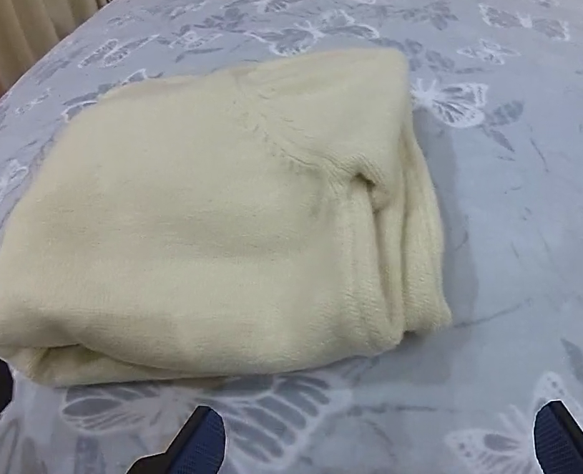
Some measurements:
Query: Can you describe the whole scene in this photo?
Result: A folded, cream-coloured knitted garment lies on a grey-blue surface covered in fabric with a butterfly and leaf pattern. Dark, rounded gripper tips show at the bottom edge of the photo. A bit of beige material is visible in the top left corner.
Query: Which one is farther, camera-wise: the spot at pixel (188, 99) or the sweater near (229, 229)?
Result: The spot at pixel (188, 99)
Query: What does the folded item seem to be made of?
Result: Soft knitted fabric
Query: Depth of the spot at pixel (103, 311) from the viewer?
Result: 19.3 centimetres
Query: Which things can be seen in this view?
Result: There is a folded knitted garment, a patterned cloth surface, and the dark tips of a gripper.
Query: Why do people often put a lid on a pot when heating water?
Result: A lid keeps heat in, so the water boils sooner.
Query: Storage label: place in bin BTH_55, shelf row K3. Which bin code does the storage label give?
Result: The storage label gives bin BTH_55.
